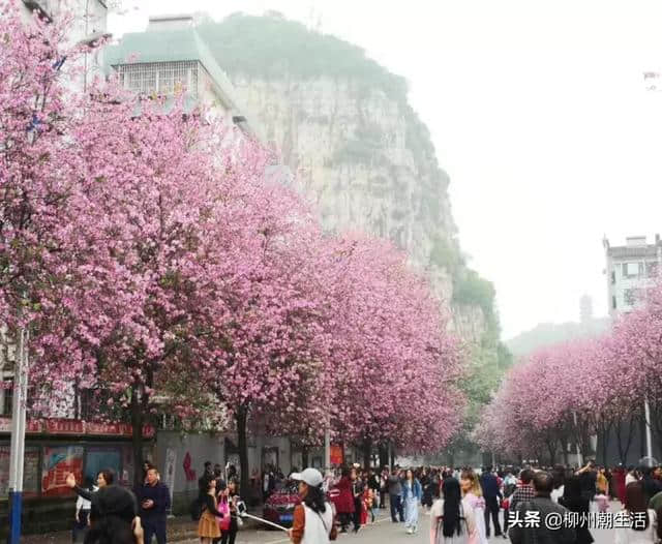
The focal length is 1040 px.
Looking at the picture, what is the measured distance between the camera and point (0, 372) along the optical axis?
28.3 m

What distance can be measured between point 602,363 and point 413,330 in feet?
69.2

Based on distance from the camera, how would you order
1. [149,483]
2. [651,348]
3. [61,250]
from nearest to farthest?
[149,483] → [61,250] → [651,348]

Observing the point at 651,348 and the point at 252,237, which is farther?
the point at 651,348

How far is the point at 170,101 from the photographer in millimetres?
47438

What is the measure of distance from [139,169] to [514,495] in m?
12.5

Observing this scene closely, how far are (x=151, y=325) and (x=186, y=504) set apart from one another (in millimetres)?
16541

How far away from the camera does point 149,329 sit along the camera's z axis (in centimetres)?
2545

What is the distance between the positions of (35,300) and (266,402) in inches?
709

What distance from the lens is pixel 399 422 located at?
54375 mm

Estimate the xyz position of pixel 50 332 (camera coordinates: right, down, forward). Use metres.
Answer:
(-5.81, 1.25, 21.52)

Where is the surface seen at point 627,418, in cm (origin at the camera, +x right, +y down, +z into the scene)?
(2219, 1096, 7788)

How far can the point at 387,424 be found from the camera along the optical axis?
5338cm

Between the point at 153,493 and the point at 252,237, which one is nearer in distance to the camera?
the point at 153,493

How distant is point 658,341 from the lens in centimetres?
5425

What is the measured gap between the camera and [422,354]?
54.3 metres

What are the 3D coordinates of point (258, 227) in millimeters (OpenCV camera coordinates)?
(-2349, -1449, 33500)

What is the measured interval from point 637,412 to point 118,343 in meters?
56.4

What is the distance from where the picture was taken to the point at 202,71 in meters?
53.1

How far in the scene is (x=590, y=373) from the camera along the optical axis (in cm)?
7188

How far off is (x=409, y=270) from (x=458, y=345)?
11258mm

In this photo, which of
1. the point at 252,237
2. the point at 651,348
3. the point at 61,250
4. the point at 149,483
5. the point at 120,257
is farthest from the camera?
the point at 651,348
